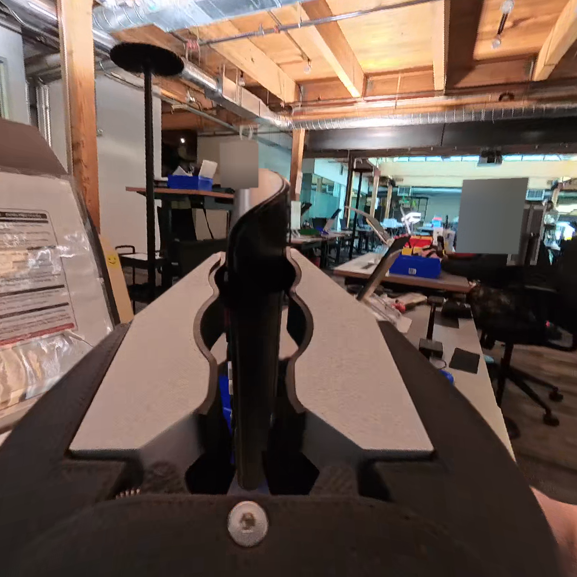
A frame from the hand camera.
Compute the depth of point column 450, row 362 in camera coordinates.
It's roughly 113.1 centimeters from the lens.
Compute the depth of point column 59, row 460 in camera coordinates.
It's roughly 5.9 centimeters from the lens.
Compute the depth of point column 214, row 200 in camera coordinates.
It's roughly 275.3 centimeters from the lens.
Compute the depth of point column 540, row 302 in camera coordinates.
It's roughly 208.4 centimeters from the lens.
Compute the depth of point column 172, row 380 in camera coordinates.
It's roughly 7.6 centimeters from the lens.
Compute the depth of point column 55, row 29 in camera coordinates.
It's roughly 262.8 centimeters from the lens.
